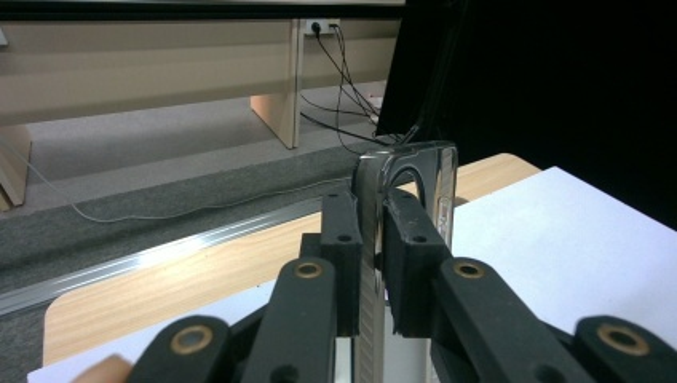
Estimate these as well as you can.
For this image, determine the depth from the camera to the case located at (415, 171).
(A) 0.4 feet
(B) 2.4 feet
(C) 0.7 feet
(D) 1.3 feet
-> A
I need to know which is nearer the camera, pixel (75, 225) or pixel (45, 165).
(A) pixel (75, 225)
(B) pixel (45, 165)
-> A
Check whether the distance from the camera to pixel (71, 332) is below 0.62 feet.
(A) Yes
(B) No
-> B
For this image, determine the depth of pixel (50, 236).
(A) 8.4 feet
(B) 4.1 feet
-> B
